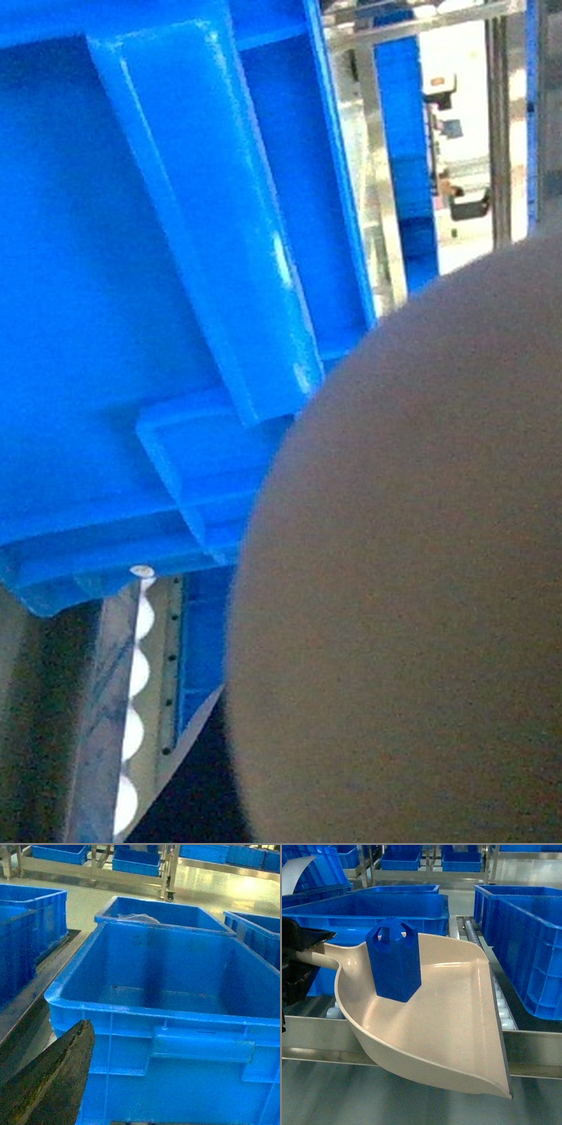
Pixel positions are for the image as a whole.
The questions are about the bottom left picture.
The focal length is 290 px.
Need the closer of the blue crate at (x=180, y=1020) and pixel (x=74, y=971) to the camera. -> The blue crate at (x=180, y=1020) is closest.
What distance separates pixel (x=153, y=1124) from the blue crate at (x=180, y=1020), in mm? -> My estimate is 157 mm.
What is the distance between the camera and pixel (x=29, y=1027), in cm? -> It's roughly 53.9 cm from the lens.
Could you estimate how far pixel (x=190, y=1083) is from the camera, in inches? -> Close to 12.1 in.
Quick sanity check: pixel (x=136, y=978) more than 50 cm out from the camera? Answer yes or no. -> yes
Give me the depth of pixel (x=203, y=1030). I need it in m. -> Depth: 0.276 m.
